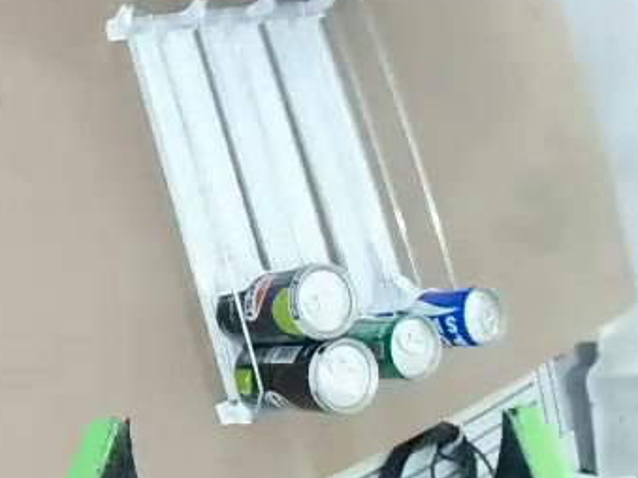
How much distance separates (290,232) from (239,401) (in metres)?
0.165

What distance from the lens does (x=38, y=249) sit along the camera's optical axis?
520 millimetres

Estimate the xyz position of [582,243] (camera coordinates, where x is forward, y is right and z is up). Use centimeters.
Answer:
(90.3, 36.8, -0.8)

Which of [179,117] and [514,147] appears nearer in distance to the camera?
[179,117]

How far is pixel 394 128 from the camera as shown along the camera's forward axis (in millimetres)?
741

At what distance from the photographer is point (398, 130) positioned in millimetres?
744

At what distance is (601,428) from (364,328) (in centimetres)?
198.6

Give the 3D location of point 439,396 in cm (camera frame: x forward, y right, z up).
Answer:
(72.2, 13.3, -16.9)

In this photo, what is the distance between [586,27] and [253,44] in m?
1.662

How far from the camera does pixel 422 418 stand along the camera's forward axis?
2.316 feet

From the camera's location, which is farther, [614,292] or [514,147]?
[614,292]

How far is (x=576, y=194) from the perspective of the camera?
0.911 m

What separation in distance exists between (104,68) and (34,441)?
0.328 m

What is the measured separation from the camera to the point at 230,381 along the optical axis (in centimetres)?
58.7

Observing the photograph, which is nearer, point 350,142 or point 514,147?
point 350,142

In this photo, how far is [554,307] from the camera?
2.782ft

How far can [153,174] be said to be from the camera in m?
0.584

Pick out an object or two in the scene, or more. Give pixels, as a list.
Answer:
- clear three-lane rack (258, 127)
